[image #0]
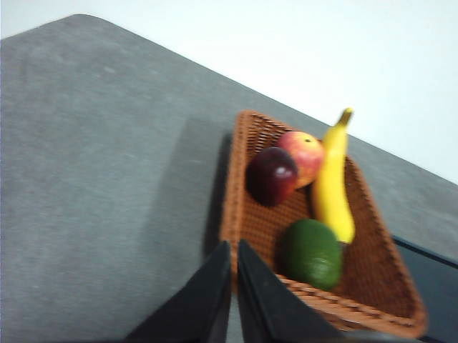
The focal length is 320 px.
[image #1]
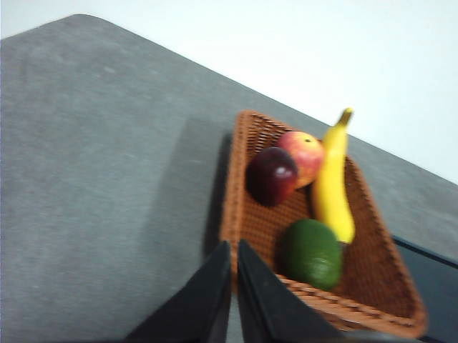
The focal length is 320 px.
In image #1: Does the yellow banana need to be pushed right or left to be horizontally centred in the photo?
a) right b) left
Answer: b) left
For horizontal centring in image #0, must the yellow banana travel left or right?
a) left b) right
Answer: a) left
